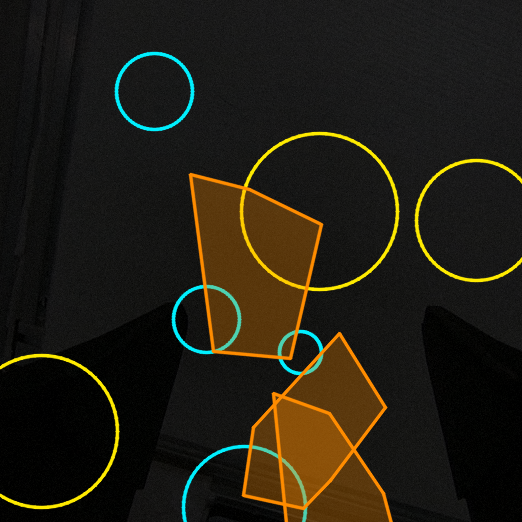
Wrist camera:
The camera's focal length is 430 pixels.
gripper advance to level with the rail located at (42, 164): 148 mm
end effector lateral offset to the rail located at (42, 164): left: 179 mm
